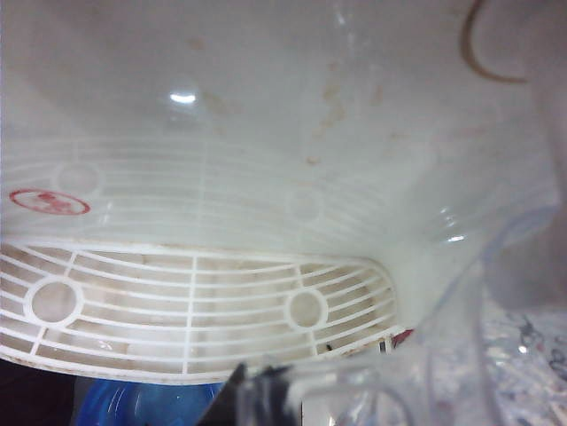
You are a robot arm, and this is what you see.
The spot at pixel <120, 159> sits 5 inches from the camera.
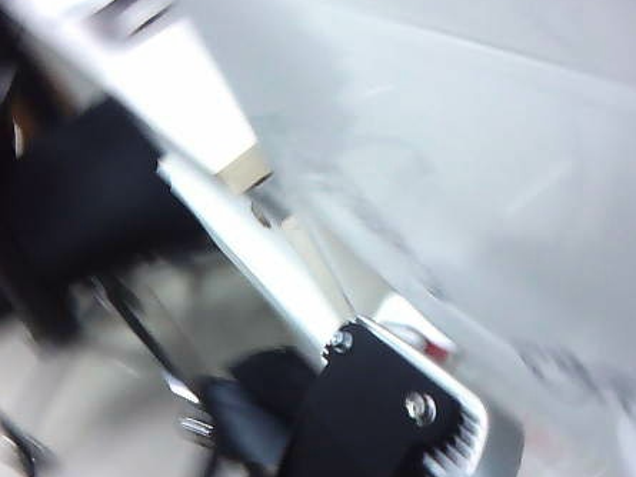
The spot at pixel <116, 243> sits 40 inches from the camera.
